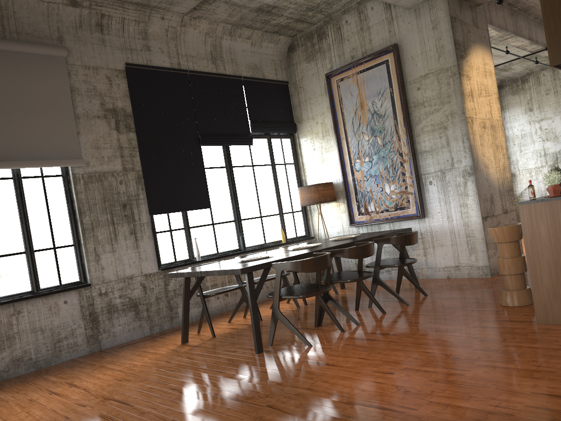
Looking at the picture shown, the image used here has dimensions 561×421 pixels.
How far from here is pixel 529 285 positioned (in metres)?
6.86

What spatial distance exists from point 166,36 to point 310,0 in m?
2.66

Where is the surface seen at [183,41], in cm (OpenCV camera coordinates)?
(-175, -331, 873)

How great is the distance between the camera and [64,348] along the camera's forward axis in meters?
6.83

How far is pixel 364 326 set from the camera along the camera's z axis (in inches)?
237

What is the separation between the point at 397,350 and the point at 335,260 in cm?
518

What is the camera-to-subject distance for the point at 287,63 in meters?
10.5

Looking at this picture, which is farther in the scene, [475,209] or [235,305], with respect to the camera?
[235,305]

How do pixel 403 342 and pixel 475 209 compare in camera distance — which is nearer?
pixel 403 342

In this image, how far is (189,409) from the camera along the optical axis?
4146mm

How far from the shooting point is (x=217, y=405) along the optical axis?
4125 mm

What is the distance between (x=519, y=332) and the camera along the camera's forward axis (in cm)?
479

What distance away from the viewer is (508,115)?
18.0 meters

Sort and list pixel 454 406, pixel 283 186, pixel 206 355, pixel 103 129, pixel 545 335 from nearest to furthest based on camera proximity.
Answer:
pixel 454 406, pixel 545 335, pixel 206 355, pixel 103 129, pixel 283 186

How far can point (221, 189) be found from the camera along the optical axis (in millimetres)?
9117

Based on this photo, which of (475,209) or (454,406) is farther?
(475,209)

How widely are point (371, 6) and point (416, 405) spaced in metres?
7.60

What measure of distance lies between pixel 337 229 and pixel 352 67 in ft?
10.6

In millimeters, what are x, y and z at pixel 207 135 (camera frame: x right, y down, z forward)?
(-1338, -1654, 8882)

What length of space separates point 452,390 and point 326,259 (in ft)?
7.72

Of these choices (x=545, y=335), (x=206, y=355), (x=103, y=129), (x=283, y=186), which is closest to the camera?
(x=545, y=335)

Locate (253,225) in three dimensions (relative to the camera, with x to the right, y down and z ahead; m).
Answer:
(-0.52, -0.02, 9.58)

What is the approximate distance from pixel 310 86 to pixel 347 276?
514cm
